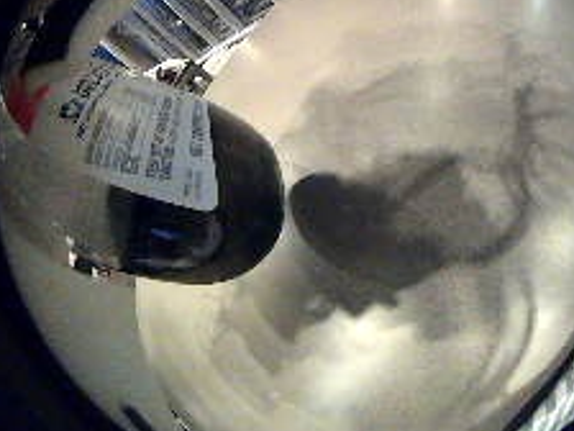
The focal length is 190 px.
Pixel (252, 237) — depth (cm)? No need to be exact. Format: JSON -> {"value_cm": 10}
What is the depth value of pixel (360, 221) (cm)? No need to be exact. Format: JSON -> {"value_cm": 10}
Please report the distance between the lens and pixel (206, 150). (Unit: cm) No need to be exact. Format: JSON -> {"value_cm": 8}
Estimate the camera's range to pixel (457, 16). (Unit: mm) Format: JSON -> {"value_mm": 54}
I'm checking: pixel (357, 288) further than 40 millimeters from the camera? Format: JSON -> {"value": true}
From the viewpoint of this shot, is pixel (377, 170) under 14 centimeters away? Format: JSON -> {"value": true}
